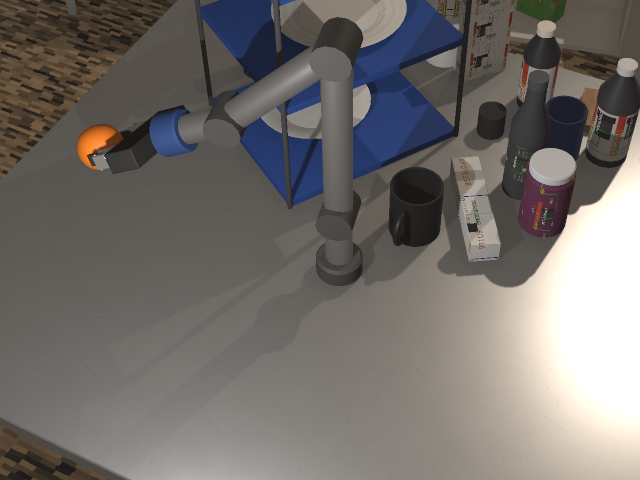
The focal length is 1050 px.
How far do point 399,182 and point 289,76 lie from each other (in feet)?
1.196

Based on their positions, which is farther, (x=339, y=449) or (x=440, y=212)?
(x=440, y=212)

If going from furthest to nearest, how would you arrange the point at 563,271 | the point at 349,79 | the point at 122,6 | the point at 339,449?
the point at 122,6
the point at 563,271
the point at 339,449
the point at 349,79

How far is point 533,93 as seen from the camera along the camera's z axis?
5.058 ft

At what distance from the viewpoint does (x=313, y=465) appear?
4.547ft

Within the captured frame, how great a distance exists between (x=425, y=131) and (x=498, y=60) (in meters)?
0.217

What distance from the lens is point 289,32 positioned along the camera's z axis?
1631mm

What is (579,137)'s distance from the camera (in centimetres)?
169.8

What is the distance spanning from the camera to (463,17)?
179.9cm

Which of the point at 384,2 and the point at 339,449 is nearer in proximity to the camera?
the point at 339,449

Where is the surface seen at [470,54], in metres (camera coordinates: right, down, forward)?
(0.263, -0.324, 1.837)

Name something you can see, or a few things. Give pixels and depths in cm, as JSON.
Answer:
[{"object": "bottle", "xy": [614, 117], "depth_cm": 165.0}]

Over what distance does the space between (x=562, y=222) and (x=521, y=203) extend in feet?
0.225

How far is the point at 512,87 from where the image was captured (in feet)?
6.127

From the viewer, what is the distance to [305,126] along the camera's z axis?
178.9cm

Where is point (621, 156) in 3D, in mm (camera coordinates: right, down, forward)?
(492, -136, 1717)

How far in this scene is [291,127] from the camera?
5.841ft

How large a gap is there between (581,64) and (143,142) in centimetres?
191.1
